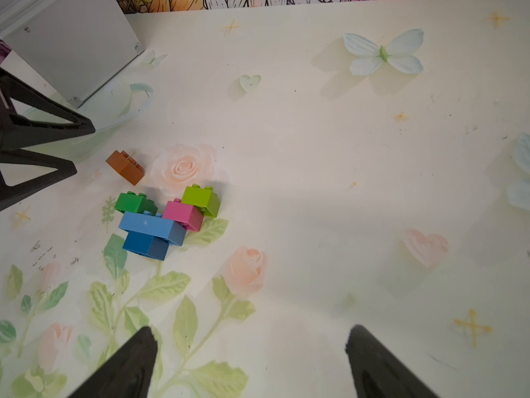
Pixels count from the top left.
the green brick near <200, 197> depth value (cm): 24.6
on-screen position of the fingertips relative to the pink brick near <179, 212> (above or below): below
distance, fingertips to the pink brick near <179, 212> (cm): 17.2
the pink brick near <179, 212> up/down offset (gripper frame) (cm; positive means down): 2.8
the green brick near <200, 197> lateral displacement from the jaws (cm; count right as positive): -5.8
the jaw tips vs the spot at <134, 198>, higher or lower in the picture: lower
